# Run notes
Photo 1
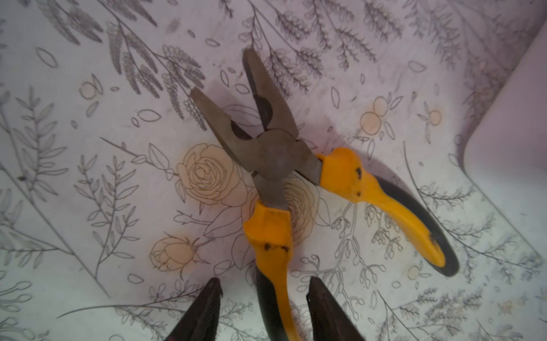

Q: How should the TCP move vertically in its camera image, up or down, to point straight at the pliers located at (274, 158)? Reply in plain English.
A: Nudge it up.
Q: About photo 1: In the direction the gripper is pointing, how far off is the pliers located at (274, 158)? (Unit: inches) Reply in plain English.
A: Close to 0.5 inches.
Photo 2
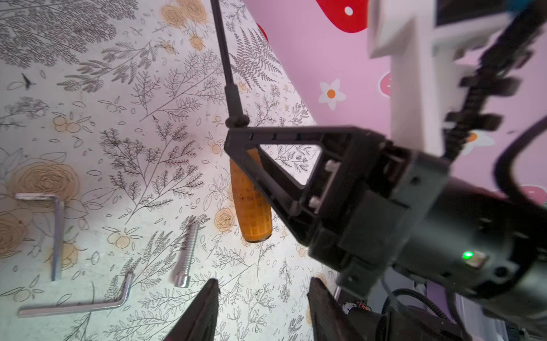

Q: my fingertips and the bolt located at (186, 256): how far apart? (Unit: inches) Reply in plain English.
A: 5.6 inches, roughly.
